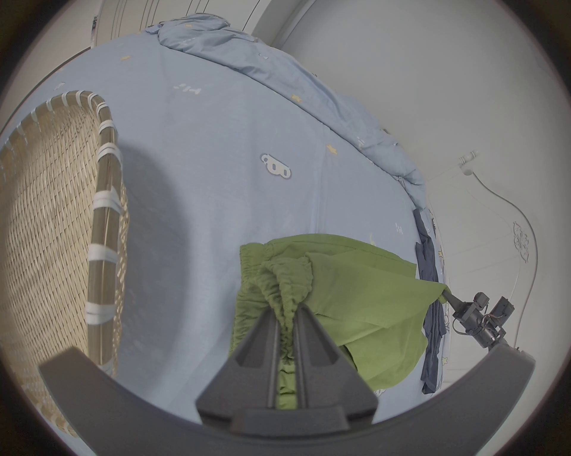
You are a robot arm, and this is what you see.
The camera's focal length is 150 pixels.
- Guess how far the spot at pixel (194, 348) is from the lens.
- Approx. 9.9 centimetres.
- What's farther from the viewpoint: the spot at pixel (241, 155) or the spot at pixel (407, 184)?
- The spot at pixel (407, 184).
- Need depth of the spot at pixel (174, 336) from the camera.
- Approx. 9.4 centimetres.
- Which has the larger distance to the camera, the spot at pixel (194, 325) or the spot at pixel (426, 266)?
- The spot at pixel (426, 266).
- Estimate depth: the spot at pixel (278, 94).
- Approx. 32.0 centimetres.
